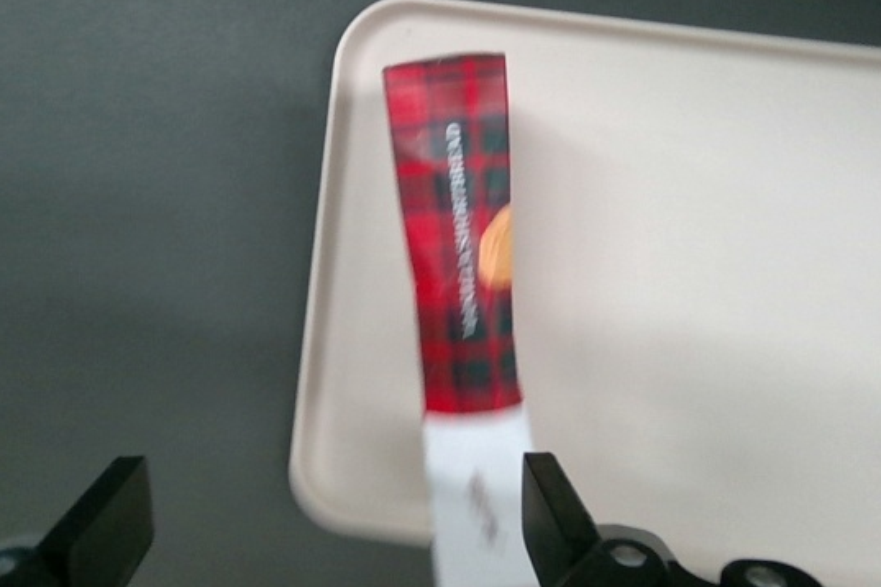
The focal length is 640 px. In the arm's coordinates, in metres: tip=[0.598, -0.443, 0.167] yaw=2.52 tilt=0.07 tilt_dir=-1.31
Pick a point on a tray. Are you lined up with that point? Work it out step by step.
Tray: pixel (707, 172)
Going straight down, the gripper lands at: (369, 318)
Offset right in the image ≈ 0.166 m
Offset up in the image ≈ 0.071 m
Image right, in the arm's axes = (cos(yaw), sin(yaw)) = (cos(2.52), sin(2.52)) = (-0.813, 0.582)
Image up, in the arm's axes = (-sin(yaw), cos(yaw)) = (-0.582, -0.813)
Move = offset right × image right + offset up × image up = 0.166 × (-0.813, 0.582) + 0.071 × (-0.582, -0.813) = (-0.176, 0.039) m
Goal = tip + move = (0.598, -0.443) + (-0.176, 0.039) = (0.422, -0.404) m
Distance to move = √((-0.176)² + 0.039²) = 0.180 m
Lined up (within 0.02 m)? 0.180 ≥ 0.02, so no
